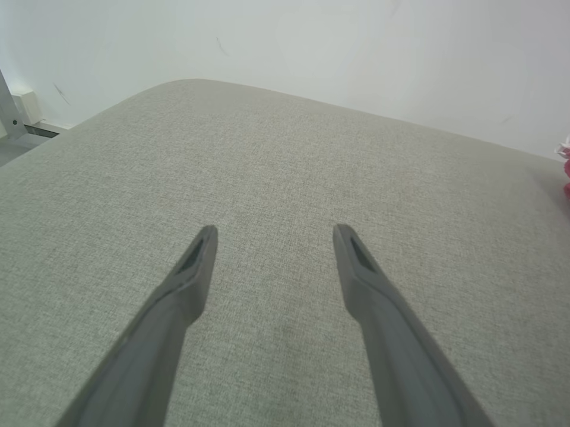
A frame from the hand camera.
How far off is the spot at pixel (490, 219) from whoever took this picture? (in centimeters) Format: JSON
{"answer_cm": 25.4}
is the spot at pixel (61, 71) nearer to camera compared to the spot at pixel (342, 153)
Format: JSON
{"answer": false}
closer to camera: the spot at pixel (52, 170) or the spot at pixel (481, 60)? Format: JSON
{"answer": "spot at pixel (52, 170)"}
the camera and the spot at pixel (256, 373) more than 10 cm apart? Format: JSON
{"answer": true}
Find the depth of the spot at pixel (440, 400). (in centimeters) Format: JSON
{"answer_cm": 5.6}
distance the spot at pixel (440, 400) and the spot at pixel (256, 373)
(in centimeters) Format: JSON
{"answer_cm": 11.4}
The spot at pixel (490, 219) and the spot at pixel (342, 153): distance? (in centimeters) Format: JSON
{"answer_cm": 14.6}
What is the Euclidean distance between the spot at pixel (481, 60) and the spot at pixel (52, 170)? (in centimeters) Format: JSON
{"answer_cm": 67.3}
